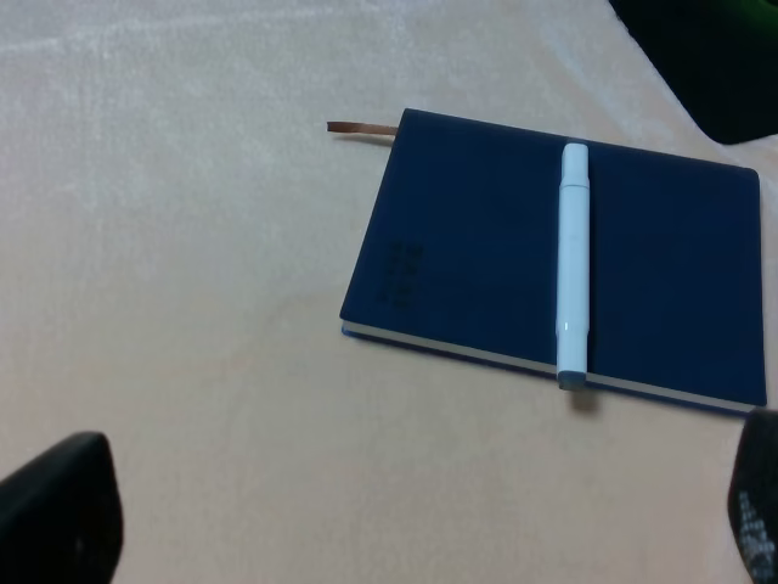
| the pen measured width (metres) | 0.016 |
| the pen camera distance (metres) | 0.375 |
